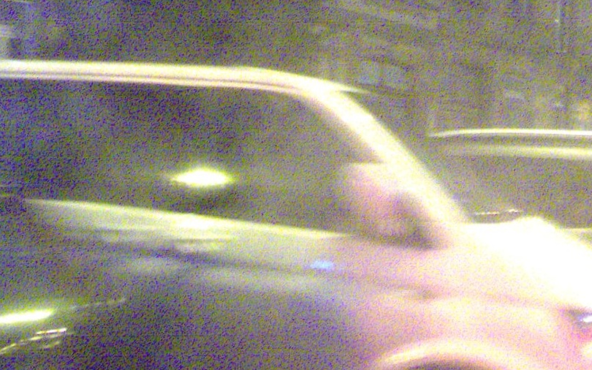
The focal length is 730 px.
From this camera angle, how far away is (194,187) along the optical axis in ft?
10.8

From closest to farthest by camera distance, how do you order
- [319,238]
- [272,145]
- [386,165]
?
[386,165], [319,238], [272,145]

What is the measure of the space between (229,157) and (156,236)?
58 cm

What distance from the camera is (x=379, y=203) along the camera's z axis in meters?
2.90

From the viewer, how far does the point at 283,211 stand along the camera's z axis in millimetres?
3189

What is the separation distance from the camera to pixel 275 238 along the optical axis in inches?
124

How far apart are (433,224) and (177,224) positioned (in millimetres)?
1120

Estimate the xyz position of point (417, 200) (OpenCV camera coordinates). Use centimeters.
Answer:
(50, 6, 300)

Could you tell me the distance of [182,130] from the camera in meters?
3.27

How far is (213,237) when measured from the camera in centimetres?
320

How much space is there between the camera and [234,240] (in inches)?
126

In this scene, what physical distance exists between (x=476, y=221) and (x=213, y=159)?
1.29m

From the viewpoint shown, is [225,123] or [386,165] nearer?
[386,165]

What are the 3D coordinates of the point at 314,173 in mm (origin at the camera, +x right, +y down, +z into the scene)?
(79, -49, 3219)

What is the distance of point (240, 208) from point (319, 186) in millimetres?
368

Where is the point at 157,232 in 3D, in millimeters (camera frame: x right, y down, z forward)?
(-632, 207, 3281)

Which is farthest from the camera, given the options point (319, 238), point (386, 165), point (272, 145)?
point (272, 145)

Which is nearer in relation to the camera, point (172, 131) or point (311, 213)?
point (311, 213)

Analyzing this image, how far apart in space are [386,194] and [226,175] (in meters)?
1.00

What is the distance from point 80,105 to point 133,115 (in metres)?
0.32

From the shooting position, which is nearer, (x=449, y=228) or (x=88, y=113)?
(x=449, y=228)

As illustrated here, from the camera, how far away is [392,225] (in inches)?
115

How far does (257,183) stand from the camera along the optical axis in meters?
3.57
